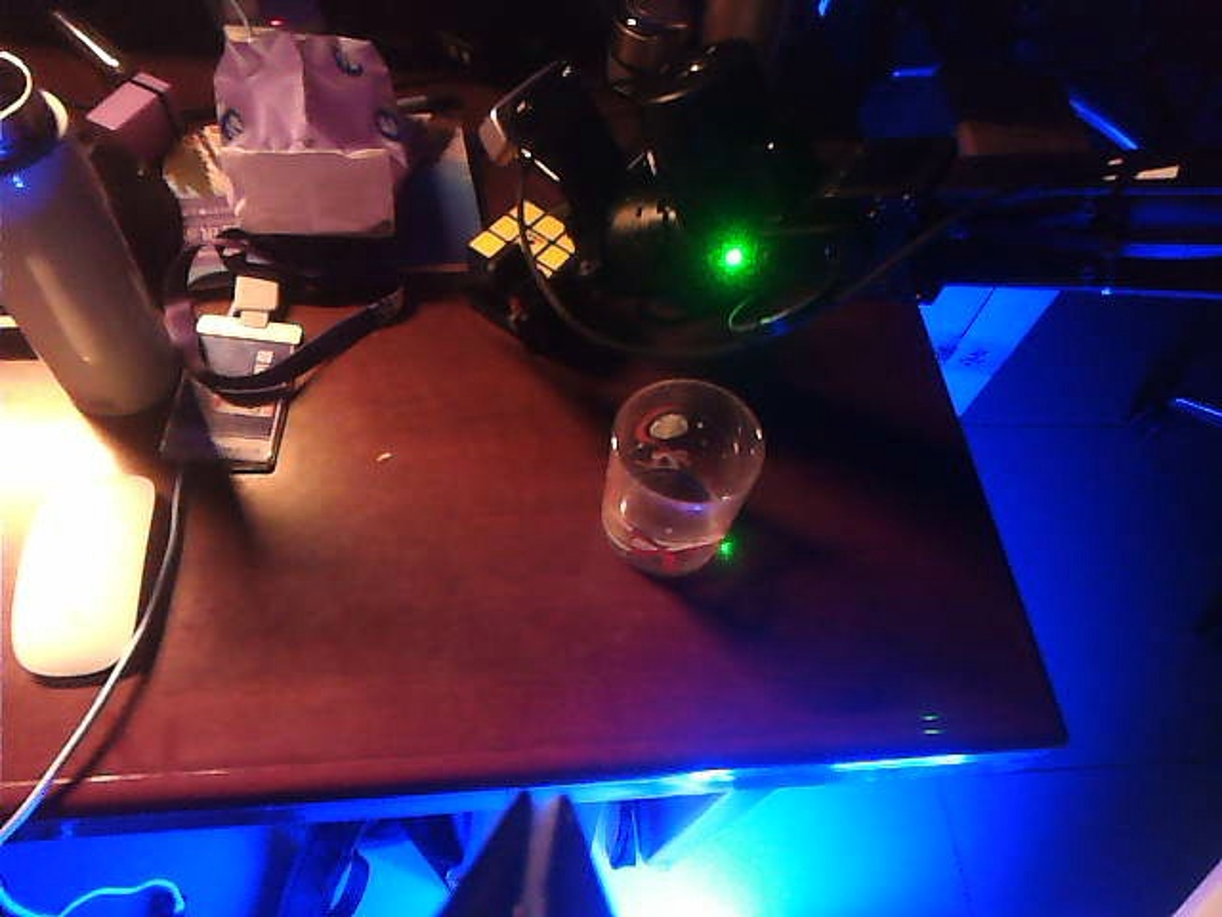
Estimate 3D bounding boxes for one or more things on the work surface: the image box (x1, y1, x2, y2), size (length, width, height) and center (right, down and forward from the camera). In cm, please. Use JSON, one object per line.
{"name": "white computer mouse", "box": [11, 474, 155, 676], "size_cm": [11.1, 5.8, 1.5], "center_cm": [-27.3, 5.9, 46.0]}
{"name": "clear drinking glass", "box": [601, 378, 764, 577], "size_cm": [7.6, 7.4, 9.4], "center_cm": [3.3, 1.7, 47.8]}

